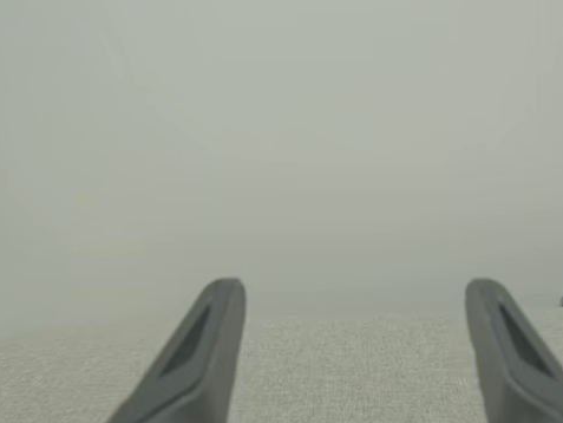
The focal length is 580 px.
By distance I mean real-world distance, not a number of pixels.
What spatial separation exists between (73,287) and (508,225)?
587mm

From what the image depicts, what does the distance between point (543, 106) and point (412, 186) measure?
17.7cm

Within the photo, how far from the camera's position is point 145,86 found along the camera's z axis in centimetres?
72.2

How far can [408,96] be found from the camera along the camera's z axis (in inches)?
26.23

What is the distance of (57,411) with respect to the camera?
0.377 metres

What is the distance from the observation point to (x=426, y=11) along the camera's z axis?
0.634 m

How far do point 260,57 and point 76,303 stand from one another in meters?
0.427

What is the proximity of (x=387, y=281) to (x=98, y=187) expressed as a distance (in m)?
0.387

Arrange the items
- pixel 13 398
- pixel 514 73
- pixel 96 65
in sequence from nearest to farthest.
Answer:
1. pixel 13 398
2. pixel 514 73
3. pixel 96 65

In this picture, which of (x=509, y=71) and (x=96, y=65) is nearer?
(x=509, y=71)

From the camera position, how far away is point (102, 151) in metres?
0.761

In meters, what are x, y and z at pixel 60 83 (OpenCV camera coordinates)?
(-0.255, -0.149, 0.740)

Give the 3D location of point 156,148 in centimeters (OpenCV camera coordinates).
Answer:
(-14.8, -7.5, 74.5)

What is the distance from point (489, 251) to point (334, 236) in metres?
0.199

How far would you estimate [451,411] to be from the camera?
1.041 ft

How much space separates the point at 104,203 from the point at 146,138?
0.355 ft

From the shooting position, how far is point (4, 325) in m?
0.875

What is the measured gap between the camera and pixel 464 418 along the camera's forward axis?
30.9 cm

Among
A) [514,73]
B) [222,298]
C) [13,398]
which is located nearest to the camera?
[222,298]

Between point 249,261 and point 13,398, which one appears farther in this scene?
point 249,261

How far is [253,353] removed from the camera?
1.369 feet

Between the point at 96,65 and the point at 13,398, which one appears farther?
the point at 96,65

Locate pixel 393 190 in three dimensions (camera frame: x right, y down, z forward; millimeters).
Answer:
(140, -25, 706)
